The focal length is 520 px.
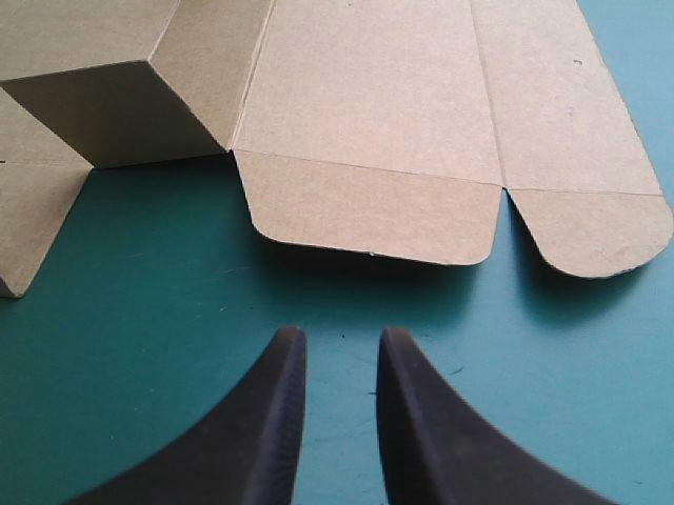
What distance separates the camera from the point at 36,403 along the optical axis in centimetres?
25.4

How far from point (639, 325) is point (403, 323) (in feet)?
0.410

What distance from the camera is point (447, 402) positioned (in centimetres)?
8.7

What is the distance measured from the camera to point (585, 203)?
336 mm

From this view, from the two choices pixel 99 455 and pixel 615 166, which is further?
pixel 615 166

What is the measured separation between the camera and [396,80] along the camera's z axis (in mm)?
427

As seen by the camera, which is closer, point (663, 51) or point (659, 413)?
point (659, 413)

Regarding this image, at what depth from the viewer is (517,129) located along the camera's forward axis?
0.386 m

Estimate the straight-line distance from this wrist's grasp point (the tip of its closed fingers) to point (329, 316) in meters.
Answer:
0.162

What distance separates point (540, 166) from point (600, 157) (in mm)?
45

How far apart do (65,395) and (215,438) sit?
222 mm

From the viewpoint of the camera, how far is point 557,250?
0.304 m

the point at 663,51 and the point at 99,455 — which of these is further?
the point at 663,51

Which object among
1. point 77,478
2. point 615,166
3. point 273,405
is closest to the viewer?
point 273,405

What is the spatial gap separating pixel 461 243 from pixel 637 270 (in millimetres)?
102

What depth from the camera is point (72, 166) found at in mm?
355

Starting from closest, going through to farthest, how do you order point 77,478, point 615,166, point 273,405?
1. point 273,405
2. point 77,478
3. point 615,166

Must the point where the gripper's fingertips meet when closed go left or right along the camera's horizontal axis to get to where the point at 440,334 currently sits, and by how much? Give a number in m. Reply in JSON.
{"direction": "right", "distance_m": 0.054}

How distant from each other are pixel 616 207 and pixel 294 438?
0.303 m

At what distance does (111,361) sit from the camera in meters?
0.267

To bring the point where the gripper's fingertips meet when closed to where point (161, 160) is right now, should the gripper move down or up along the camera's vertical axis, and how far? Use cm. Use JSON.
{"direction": "up", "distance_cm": 7.8}

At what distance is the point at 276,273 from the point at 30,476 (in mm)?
149

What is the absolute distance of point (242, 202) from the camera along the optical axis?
1.102 feet

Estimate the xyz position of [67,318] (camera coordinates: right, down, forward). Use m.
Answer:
(-0.144, 0.049, 0.283)

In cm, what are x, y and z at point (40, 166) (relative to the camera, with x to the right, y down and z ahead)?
(-20.0, -4.1, 35.5)

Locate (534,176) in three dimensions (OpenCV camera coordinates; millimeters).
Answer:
(135, -35, 355)

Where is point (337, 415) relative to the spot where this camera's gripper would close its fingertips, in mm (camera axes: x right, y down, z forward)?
(-1, 57, 127)
